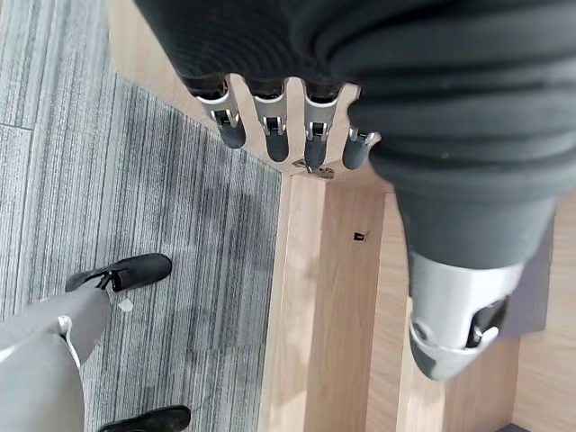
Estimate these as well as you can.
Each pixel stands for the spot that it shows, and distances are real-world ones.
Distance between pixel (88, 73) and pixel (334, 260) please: Roughly 694 millimetres
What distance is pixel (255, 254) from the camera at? Roughly 742 millimetres
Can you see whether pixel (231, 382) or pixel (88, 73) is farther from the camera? Pixel (231, 382)
